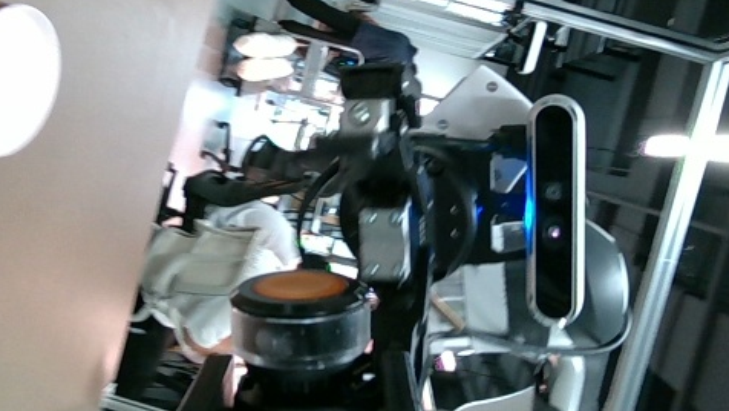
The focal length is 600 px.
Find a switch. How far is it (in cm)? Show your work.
Position in the image: (299, 347)
Endpoints: (232, 320), (369, 320)
Apparent span = 369 - 232 = 137 px
Actual span ≈ 3.6 cm
Depth = focal length * actual span / apparent span = 600 * 3.6 / 137 = 15.8 cm
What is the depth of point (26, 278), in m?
0.91
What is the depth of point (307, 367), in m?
0.15
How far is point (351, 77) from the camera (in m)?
0.27
